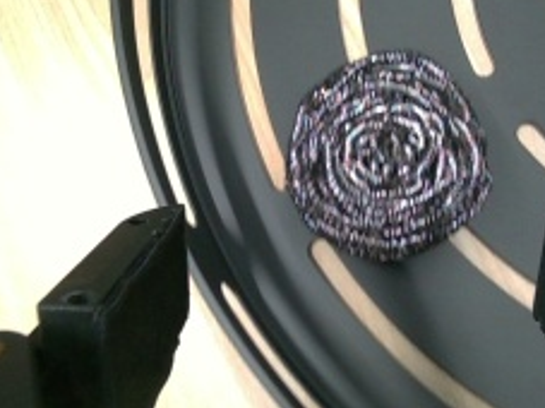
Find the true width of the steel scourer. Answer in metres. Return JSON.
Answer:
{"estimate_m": 0.054}
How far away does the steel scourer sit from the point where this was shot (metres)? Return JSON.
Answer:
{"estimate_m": 0.140}
